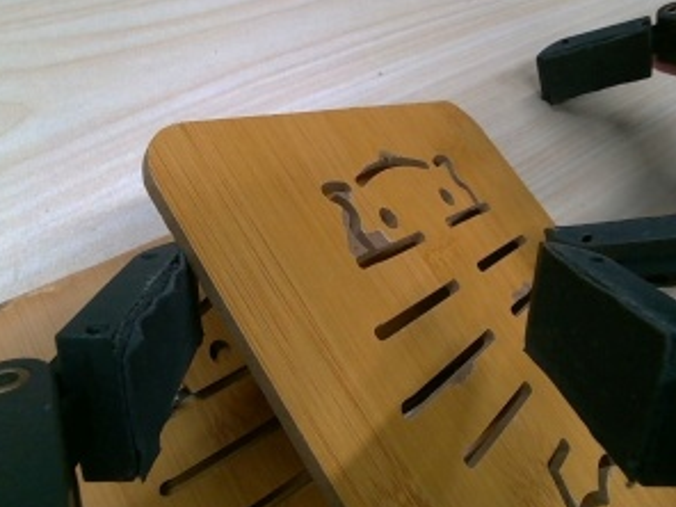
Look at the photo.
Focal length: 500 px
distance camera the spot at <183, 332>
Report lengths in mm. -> about 85 mm
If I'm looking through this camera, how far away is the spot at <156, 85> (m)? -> about 0.164 m
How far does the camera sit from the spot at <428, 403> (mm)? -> about 95 mm
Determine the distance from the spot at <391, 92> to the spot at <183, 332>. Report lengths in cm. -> about 14.0 cm
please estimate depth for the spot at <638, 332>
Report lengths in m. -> about 0.070 m
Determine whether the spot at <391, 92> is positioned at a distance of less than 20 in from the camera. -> yes
